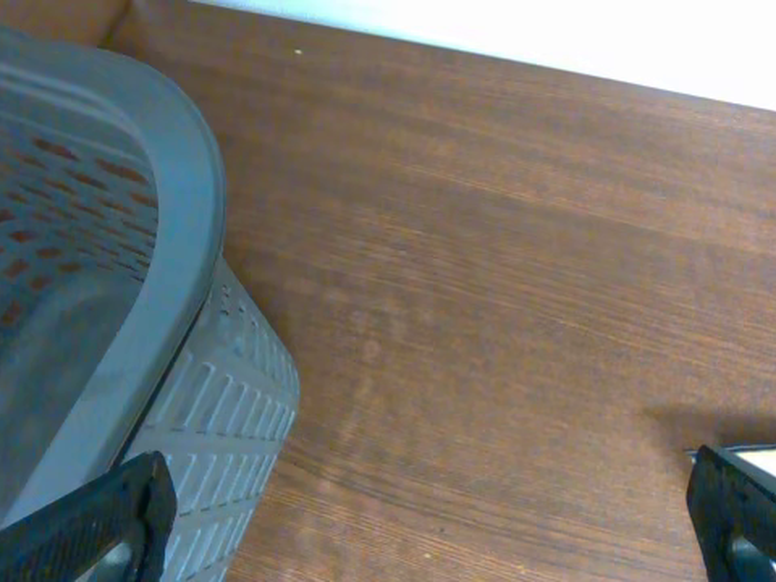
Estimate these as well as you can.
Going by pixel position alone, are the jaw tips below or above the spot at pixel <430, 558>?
Above.
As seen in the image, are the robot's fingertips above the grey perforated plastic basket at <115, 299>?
No.
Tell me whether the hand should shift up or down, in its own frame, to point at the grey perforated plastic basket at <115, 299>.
Down.
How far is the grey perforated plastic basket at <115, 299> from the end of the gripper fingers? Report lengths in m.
0.412 meters.
